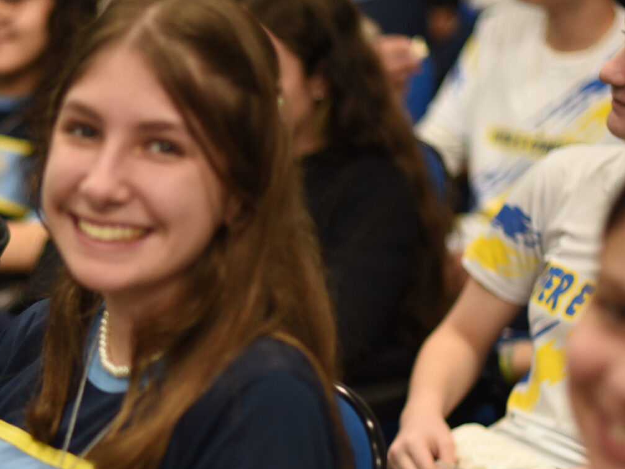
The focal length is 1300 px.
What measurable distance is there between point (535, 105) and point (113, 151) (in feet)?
7.78

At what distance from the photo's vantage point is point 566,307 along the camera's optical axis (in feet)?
6.41

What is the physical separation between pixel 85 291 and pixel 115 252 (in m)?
0.16

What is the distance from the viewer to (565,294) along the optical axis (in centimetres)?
196

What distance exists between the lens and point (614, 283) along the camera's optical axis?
3.21ft

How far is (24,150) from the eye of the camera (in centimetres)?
311

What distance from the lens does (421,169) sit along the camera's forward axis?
2.61 metres

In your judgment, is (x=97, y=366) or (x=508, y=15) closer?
(x=97, y=366)

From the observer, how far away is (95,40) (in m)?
1.22

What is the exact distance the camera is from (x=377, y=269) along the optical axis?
248 cm

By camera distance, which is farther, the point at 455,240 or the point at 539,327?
the point at 455,240

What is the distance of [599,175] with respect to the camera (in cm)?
200

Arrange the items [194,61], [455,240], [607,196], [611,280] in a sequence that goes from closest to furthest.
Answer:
[611,280] → [194,61] → [607,196] → [455,240]

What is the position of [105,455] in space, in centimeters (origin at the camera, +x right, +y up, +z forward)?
(-19, -20, 116)

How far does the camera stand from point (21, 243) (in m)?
2.85

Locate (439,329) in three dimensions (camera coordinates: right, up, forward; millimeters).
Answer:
(202, -155, 2145)

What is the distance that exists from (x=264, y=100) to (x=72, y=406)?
356 mm

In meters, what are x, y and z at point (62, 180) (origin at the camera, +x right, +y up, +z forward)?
(-0.24, 0.05, 1.21)

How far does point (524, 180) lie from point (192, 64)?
1004 mm

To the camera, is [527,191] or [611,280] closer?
[611,280]

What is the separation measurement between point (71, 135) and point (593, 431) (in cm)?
55

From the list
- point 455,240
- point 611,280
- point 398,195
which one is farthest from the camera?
point 455,240

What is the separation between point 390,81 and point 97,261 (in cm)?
166
